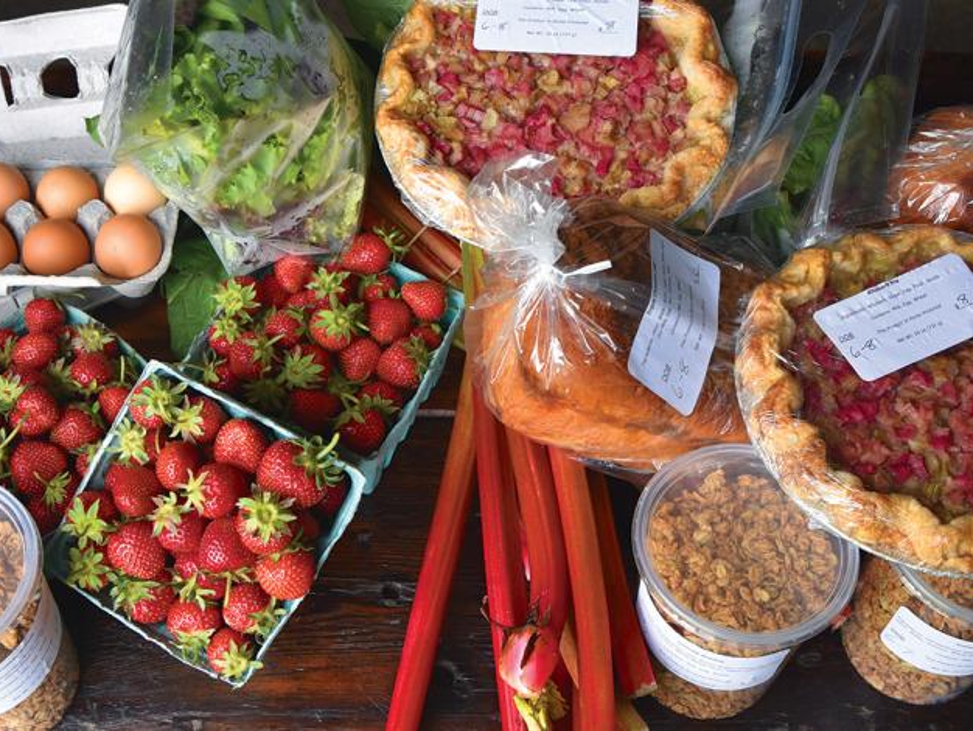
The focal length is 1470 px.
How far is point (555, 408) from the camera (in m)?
0.770
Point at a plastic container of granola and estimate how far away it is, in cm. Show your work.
Position in the image: (731, 579)
Endpoints: (728, 716), (731, 445)
Size in the image = √((731 − 728)² + (716 − 445)²) = 271 px
Physical size ≈ 13.4 cm
Depth = focal length × physical size / size in the image = 1470 × 13.4 / 271 = 72.7 cm
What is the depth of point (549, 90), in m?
0.856
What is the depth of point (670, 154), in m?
0.837
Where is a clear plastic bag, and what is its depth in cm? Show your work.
Position in the image: (594, 324)
Endpoints: (476, 178), (697, 445)
Size in the image = √((697 − 476)² + (445 − 178)²) = 347 px
Physical size ≈ 18.3 cm
Depth = focal length × physical size / size in the image = 1470 × 18.3 / 347 = 77.5 cm
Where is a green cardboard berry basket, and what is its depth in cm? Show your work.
Position in the image: (160, 629)
Endpoints: (58, 579), (353, 467)
Size in the image = √((353 − 58)² + (579 − 467)²) = 316 px
Physical size ≈ 16.6 cm
Depth = focal length × physical size / size in the image = 1470 × 16.6 / 316 = 77.2 cm
